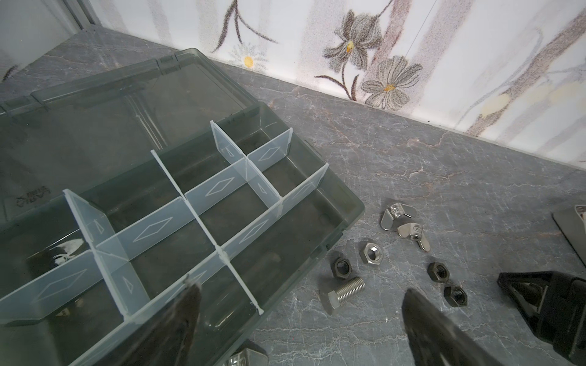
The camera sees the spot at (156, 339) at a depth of 6.9 centimetres.
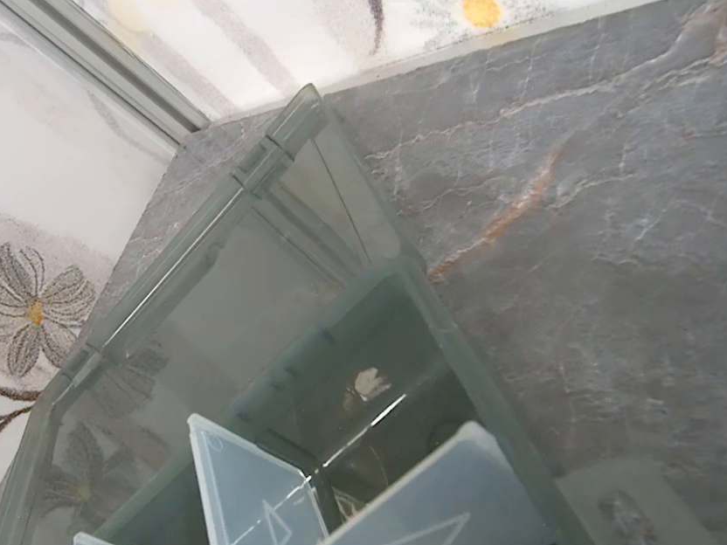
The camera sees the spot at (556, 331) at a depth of 19.1 centimetres.
